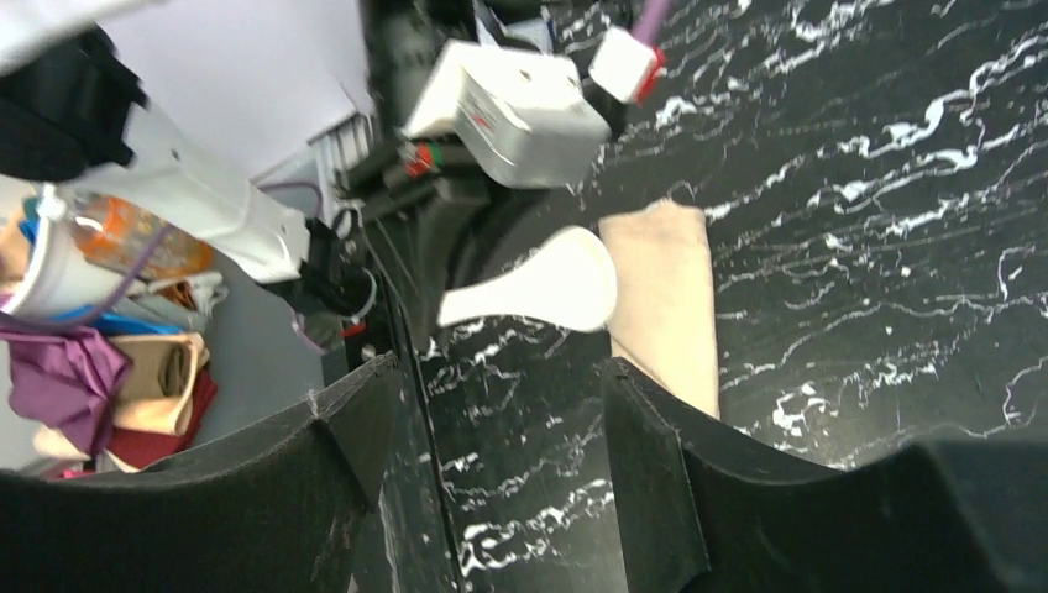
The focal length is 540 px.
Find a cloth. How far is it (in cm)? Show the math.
Position in the image: (71, 370)
Endpoints: (65, 335), (68, 438)
Span in the image = sqrt((68 - 65)^2 + (438 - 335)^2) = 103 px
True span: about 14.0 cm
Depth = focal length * true span / span in the image = 540 * 14.0 / 103 = 73.4 cm
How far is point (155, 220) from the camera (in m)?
0.751
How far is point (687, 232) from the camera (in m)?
0.473
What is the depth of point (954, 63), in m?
0.438
